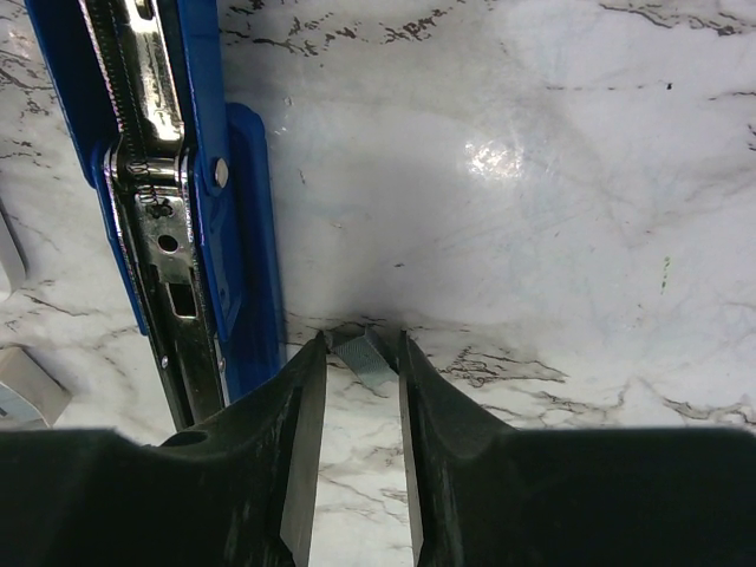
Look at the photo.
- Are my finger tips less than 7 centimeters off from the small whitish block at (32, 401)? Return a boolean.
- false
